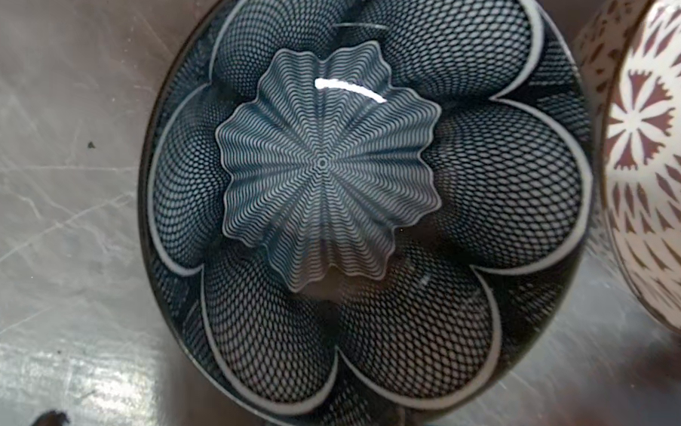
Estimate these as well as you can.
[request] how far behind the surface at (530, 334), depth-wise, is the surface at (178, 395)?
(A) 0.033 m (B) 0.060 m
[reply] (A) 0.033 m
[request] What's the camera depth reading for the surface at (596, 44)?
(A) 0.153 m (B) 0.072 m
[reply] (A) 0.153 m
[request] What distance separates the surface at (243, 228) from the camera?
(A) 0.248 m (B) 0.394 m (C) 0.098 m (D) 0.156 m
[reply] (D) 0.156 m
